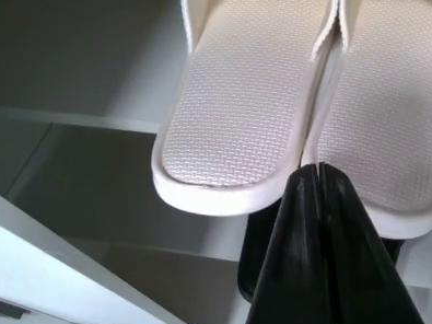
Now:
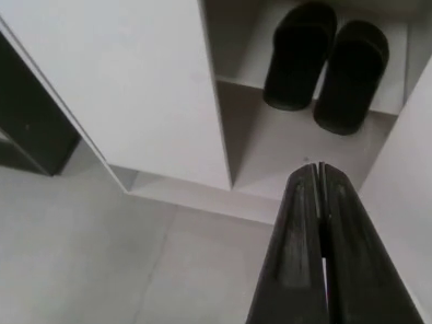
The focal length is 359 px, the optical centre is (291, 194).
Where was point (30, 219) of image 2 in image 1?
out of view
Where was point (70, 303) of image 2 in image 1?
out of view
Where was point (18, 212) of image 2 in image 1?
out of view
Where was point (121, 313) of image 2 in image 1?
out of view
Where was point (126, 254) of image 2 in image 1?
out of view
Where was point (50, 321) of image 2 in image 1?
out of view
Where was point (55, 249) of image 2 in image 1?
out of view
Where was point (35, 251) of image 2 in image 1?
out of view
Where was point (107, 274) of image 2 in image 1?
out of view
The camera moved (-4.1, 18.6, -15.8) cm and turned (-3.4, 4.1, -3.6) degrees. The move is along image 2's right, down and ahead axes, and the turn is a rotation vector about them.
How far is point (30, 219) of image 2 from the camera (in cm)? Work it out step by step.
In image 1: out of view, so can't triangulate
Depth by eye ≈ 83.7 cm
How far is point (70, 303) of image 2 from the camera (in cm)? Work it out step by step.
In image 1: out of view, so can't triangulate
Depth by eye ≈ 75.5 cm
